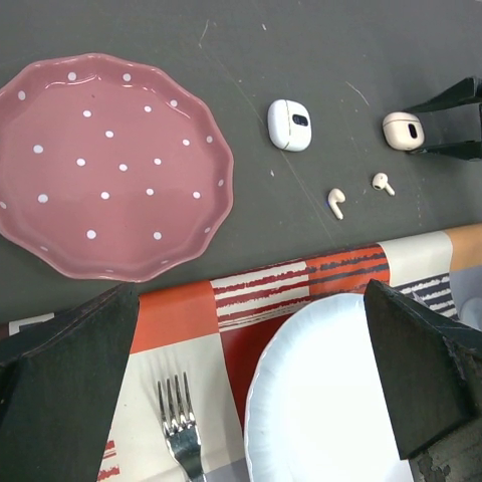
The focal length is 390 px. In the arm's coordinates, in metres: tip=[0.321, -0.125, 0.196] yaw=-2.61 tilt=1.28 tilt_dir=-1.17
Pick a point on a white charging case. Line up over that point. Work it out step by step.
White charging case: pixel (289, 121)
Where the gripper would land: (164, 344)
Offset right in the picture: about 0.102 m
Offset up in the picture: about 0.219 m
Picture right, in the arm's axes = (cos(yaw), sin(yaw)) = (cos(-2.61), sin(-2.61)) = (-0.862, -0.507)
Picture up, in the arm's axes = (-sin(yaw), cos(yaw)) = (0.507, -0.862)
Move = offset right * picture right + offset up * picture up = 0.102 * (-0.862, -0.507) + 0.219 * (0.507, -0.862) = (0.023, -0.240) m
Goal = tip + move = (0.321, -0.125) + (0.023, -0.240) = (0.344, -0.365) m
Length of the move = sqrt(0.023^2 + (-0.240)^2) = 0.241 m
Already lined up (within 0.02 m)? 0.241 >= 0.02, so no
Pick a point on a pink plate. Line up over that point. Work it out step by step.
Pink plate: pixel (99, 166)
Where the gripper would land: (164, 344)
Offset right in the picture: about -0.065 m
Offset up in the picture: about 0.136 m
Picture right, in the arm's axes = (cos(yaw), sin(yaw)) = (cos(-2.61), sin(-2.61)) = (-0.862, -0.507)
Picture up, in the arm's axes = (-sin(yaw), cos(yaw)) = (0.507, -0.862)
Move = offset right * picture right + offset up * picture up = -0.065 * (-0.862, -0.507) + 0.136 * (0.507, -0.862) = (0.125, -0.084) m
Goal = tip + move = (0.321, -0.125) + (0.125, -0.084) = (0.446, -0.209) m
Length of the move = sqrt(0.125^2 + (-0.084)^2) = 0.151 m
Already lined up (within 0.02 m)? 0.151 >= 0.02, so no
